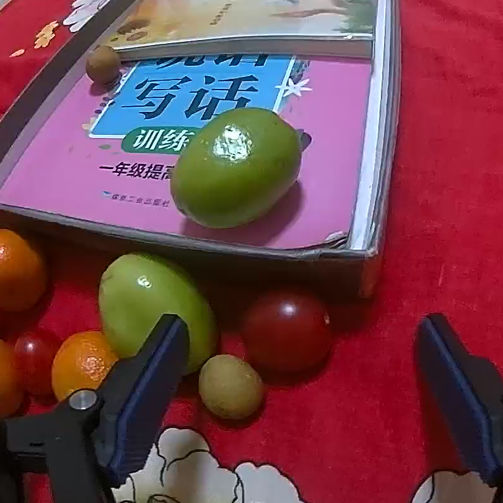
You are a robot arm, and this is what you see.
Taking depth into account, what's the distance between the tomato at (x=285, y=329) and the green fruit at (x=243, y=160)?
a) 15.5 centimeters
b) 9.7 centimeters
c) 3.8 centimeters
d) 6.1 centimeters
d) 6.1 centimeters
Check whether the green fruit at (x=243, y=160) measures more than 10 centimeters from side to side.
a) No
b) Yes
a) No
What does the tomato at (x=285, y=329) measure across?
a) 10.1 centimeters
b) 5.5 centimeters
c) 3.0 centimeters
c) 3.0 centimeters
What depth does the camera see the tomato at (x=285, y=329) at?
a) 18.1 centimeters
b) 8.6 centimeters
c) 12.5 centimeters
c) 12.5 centimeters
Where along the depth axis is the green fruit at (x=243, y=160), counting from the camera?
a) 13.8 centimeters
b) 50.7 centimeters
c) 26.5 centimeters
a) 13.8 centimeters
